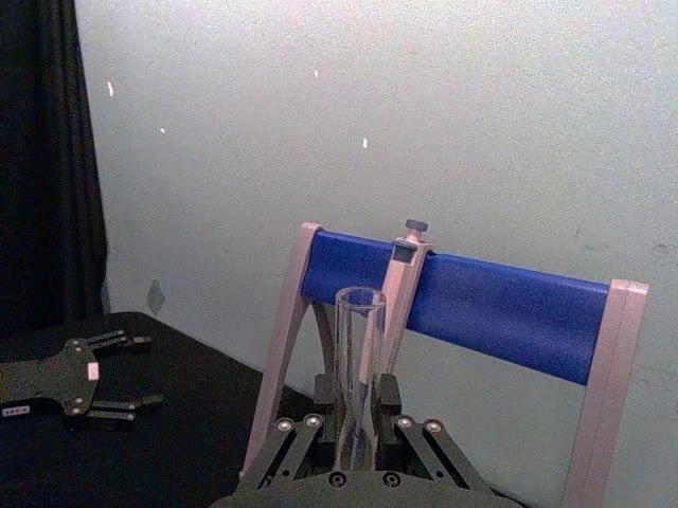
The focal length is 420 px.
In this image, the depth of the spot at pixel (614, 486) is roughly 0.387 m.
The depth of the spot at pixel (547, 486) is 0.428 m.
The scene depth at the spot at pixel (300, 314) is 0.432 m.
From where the picture was taken, the spot at pixel (343, 202) is about 0.534 m away.
Between the spot at pixel (630, 356) and the spot at pixel (196, 441), the nearer to the camera turns out to be the spot at pixel (630, 356).
Along the camera's viewing axis, the spot at pixel (328, 197) is 0.547 m out.
The distance of the spot at pixel (300, 314) from the spot at pixel (328, 197) is about 0.181 m.
